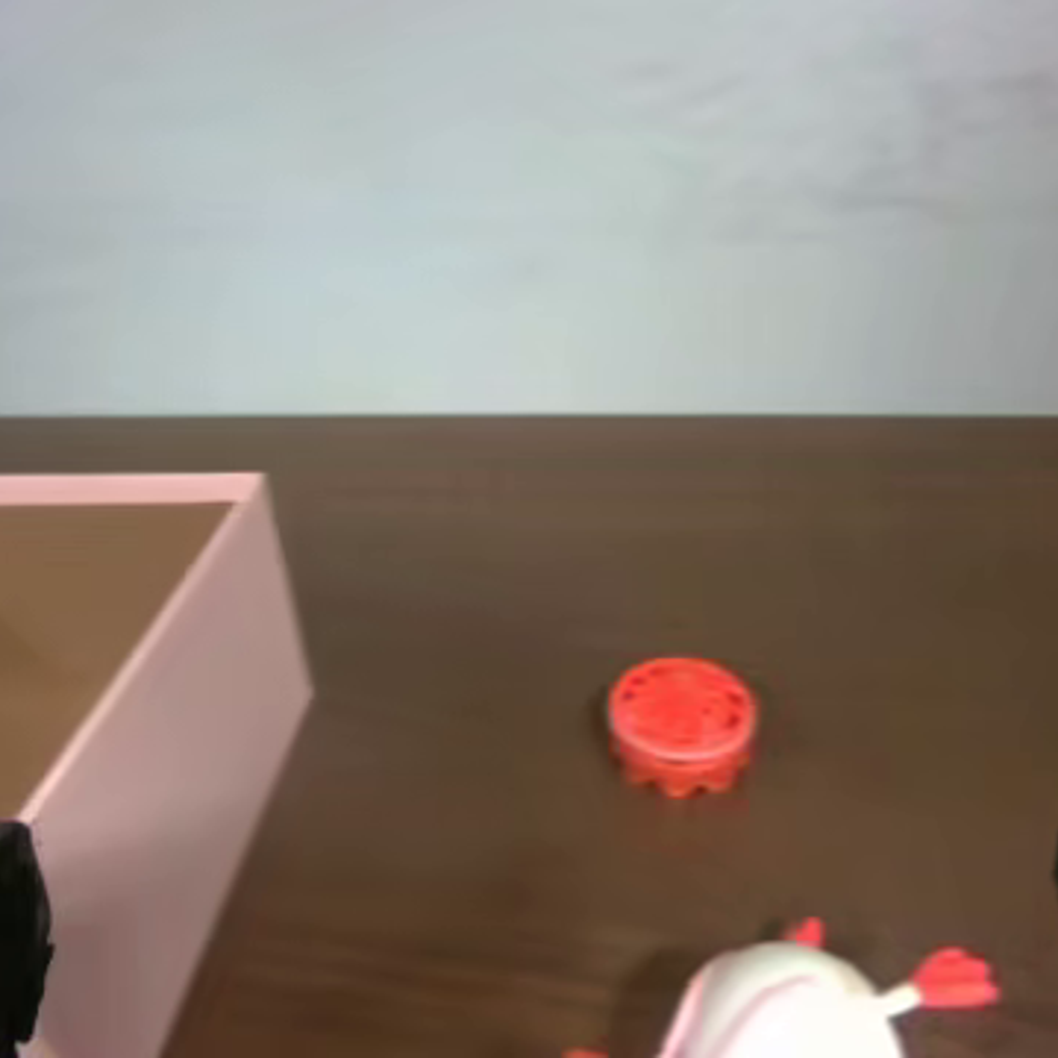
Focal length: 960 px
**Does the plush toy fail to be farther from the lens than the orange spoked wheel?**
Yes

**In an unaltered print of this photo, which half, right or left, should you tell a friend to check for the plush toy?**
Right

